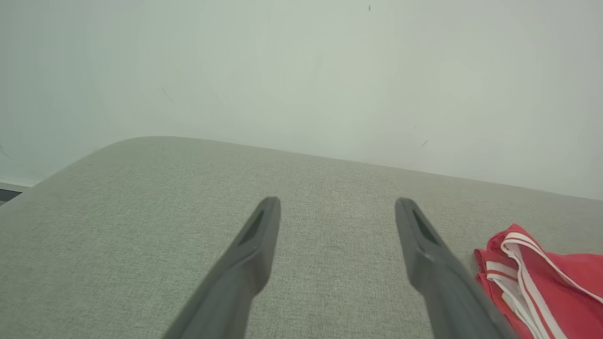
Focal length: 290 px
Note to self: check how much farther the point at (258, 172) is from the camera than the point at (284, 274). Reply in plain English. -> With the point at (284, 274) set to zero depth, the point at (258, 172) sits at 15.9cm.
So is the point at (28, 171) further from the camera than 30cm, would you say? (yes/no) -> yes
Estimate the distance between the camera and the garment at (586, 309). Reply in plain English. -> Judging by eye, the garment at (586, 309) is 19.3cm from the camera.
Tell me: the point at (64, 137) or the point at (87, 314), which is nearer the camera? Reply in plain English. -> The point at (64, 137) and the point at (87, 314) differ in depth, and the closer of them is the point at (87, 314).
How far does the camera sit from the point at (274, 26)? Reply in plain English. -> The camera is separated from the point at (274, 26) by 58.6cm.
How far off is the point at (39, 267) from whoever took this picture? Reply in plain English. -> The point at (39, 267) has a depth from the camera of 23.6cm.
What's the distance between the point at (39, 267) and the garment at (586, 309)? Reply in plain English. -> The actual distance between the point at (39, 267) and the garment at (586, 309) is close to 44.9cm.
